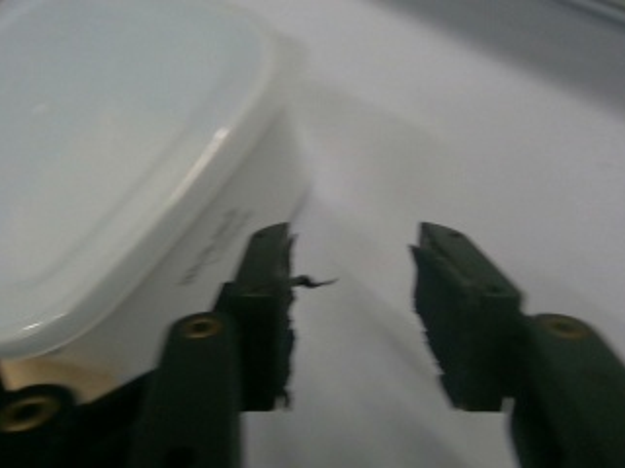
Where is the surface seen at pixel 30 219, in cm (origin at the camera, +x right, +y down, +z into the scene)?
(-7.6, -0.4, 11.4)

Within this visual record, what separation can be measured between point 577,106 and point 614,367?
0.138 metres

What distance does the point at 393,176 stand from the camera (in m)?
0.166

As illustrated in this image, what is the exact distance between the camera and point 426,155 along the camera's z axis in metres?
0.167

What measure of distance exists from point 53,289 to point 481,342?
0.096 meters

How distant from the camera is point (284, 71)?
20.5 cm

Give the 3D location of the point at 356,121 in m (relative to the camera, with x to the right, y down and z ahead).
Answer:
(0.019, -0.048, 0.182)

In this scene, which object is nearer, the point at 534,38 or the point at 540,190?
the point at 540,190

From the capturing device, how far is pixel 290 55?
0.209m

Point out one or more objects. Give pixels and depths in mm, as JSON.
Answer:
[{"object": "container", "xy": [79, 166], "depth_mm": 120}]

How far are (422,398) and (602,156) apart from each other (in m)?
0.108

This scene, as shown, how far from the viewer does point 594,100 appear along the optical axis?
0.163m

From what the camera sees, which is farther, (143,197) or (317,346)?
(317,346)

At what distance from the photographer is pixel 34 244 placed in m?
0.110

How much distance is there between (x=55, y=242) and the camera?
0.357ft

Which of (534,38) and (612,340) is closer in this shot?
(612,340)

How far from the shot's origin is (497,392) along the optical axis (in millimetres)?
75
